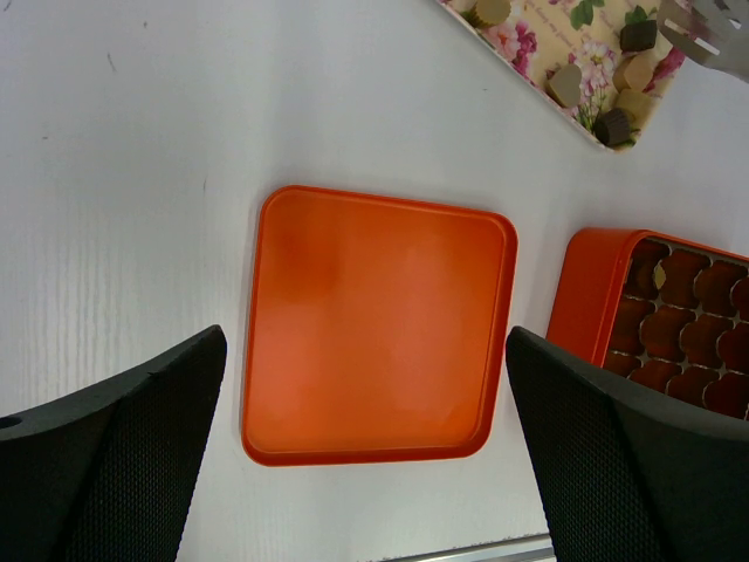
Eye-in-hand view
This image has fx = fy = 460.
> Up or down: where is the flowered tray at (x=544, y=35) in the image relative to the orange lid?
up
> quick one: does the orange lid move right or left to get to the flowered tray at (x=544, y=35)?
right
> Is 200 millimeters of forward travel too little to carry the fingertips to the point where they line up with the orange lid?
No
